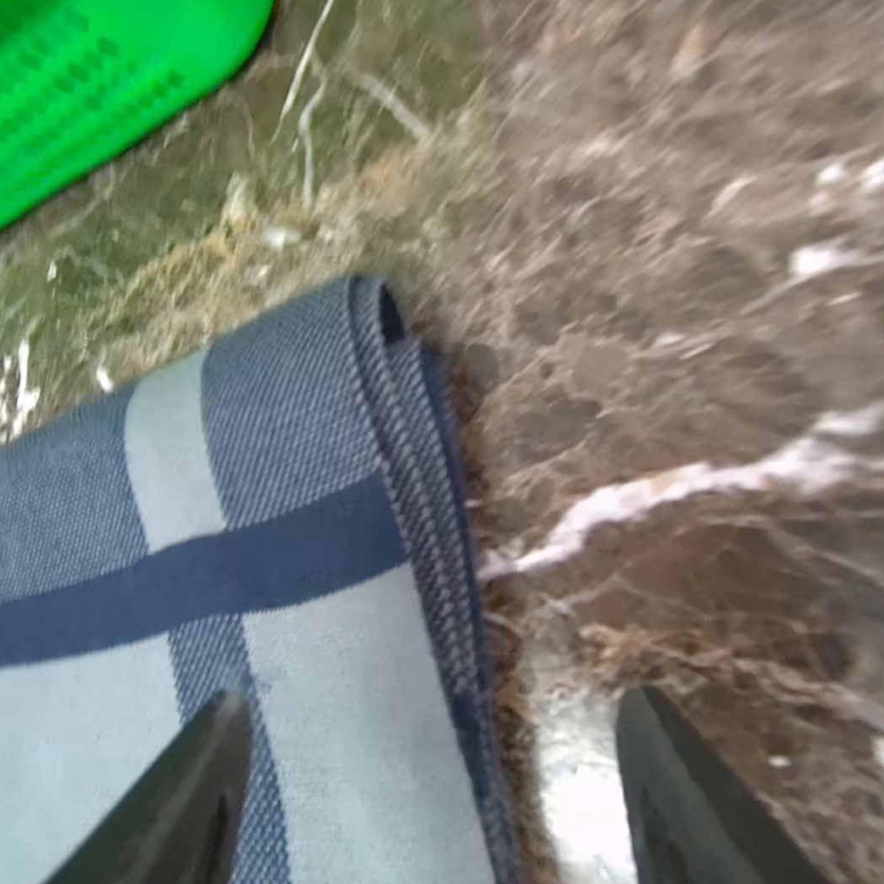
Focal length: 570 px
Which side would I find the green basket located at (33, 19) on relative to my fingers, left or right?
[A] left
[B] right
[A]
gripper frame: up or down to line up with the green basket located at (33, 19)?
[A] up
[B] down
[A]
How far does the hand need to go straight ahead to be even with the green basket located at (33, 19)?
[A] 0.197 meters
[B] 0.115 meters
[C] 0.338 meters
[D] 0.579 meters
[B]
